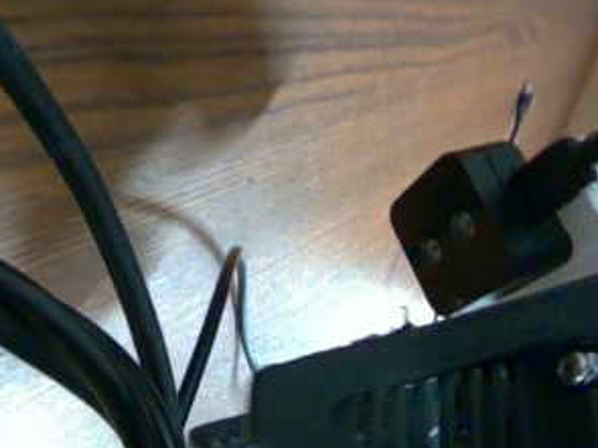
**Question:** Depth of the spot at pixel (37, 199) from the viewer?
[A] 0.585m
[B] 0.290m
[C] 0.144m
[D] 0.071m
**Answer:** C

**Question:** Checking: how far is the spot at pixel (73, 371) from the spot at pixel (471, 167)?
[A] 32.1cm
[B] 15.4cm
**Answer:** B

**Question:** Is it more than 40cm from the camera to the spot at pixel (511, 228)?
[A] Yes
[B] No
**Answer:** B

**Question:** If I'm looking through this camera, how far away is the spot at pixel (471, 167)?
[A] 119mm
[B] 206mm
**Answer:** B

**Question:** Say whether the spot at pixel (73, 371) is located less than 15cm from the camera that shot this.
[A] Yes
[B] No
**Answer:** A

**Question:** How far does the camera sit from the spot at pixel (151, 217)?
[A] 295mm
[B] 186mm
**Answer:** B

